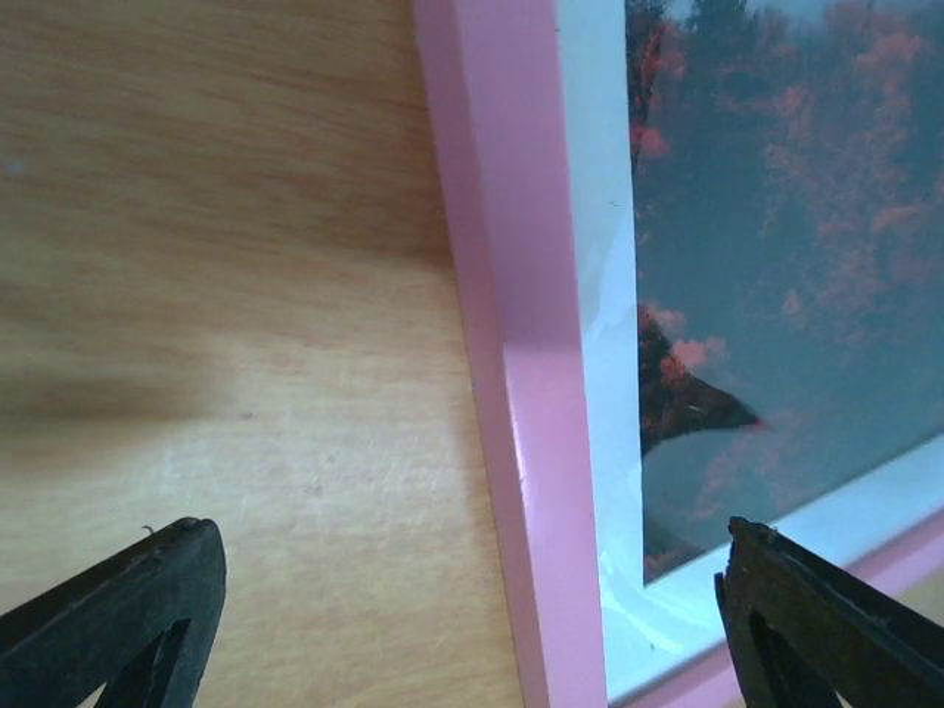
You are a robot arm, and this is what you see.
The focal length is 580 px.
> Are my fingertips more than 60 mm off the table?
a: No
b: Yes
a
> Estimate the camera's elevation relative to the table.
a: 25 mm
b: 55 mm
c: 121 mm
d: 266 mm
c
